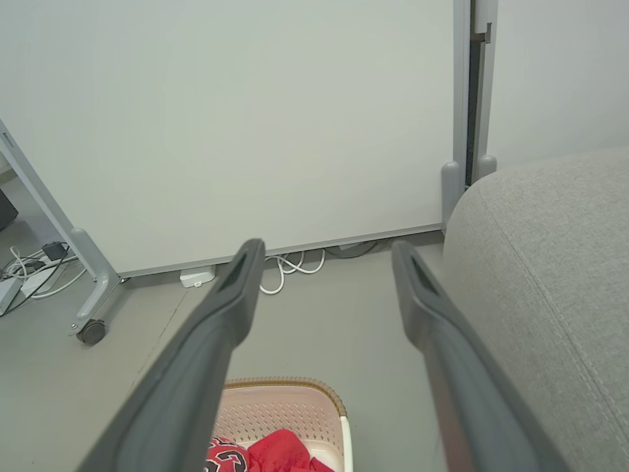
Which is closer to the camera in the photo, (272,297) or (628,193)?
(628,193)

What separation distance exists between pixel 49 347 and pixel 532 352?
1.092 m

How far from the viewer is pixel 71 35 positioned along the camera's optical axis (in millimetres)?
588

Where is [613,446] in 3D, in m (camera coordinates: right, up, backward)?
(0.176, -0.124, -0.169)

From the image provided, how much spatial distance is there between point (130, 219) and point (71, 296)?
447 mm

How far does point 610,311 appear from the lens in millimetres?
214

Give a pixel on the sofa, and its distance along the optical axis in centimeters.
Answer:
(622, 275), 22.7 centimeters

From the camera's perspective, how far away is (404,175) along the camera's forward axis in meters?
0.716

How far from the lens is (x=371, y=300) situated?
0.740 m

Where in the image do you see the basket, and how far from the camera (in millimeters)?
(287, 410), 478 millimeters

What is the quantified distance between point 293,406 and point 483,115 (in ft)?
2.116

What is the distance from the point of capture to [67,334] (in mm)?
889

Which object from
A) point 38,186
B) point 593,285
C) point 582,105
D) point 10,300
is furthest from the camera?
point 10,300

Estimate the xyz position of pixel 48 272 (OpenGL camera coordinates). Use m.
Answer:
(-0.952, -0.130, -1.163)

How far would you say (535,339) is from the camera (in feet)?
0.806

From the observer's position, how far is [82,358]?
80.1cm

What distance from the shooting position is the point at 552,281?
0.259 meters

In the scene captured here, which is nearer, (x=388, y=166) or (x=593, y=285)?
(x=593, y=285)

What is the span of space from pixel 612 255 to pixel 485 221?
0.137m
